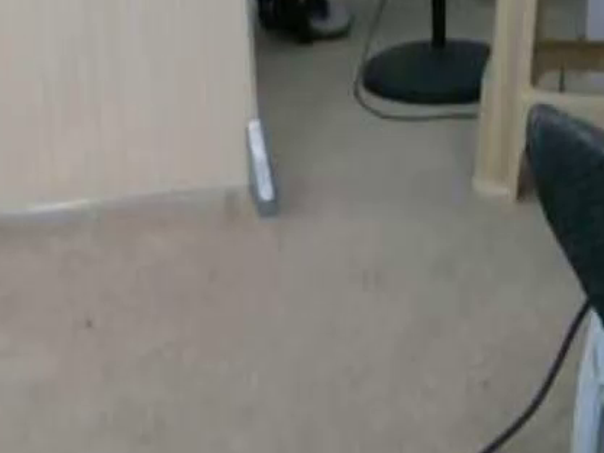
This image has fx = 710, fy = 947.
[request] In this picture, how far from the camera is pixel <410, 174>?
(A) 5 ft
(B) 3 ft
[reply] A
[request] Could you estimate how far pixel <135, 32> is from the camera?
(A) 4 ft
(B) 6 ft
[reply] A
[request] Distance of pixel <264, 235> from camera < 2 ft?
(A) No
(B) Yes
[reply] A
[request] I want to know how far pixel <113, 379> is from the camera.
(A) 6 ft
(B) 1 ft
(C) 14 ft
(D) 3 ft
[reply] D
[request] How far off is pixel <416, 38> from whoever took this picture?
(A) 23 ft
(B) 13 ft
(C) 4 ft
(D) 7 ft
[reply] D
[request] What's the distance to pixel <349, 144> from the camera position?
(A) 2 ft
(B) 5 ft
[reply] B
